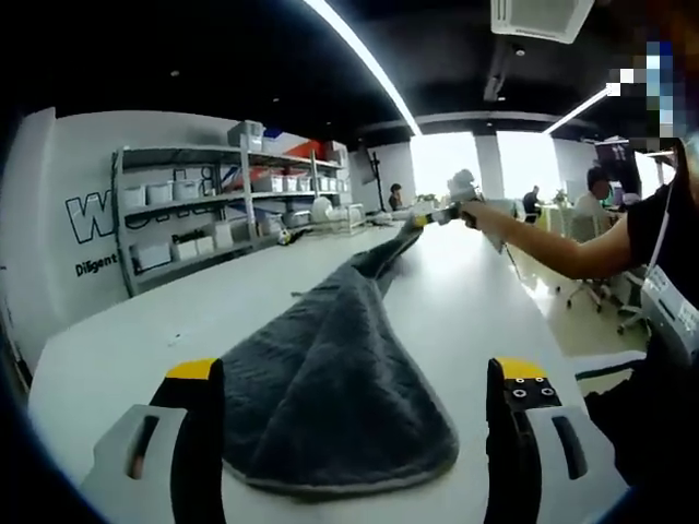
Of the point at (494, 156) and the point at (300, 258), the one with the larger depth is the point at (494, 156).
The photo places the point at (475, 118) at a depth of 14.1ft.
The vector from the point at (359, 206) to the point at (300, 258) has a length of 2.4ft.
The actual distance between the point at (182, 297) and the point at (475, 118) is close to 20.6ft.
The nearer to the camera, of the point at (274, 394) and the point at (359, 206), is the point at (274, 394).
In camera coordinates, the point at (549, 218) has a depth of 9.7ft.
